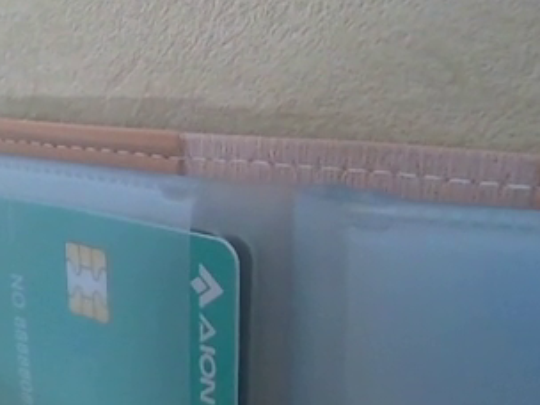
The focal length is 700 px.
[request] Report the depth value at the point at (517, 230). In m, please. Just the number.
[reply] 0.077
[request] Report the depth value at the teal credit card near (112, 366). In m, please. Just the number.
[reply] 0.099
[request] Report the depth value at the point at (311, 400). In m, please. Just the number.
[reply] 0.091
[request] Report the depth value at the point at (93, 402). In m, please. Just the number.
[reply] 0.102
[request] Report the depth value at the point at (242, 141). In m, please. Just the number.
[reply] 0.095
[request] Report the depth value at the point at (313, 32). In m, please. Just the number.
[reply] 0.088
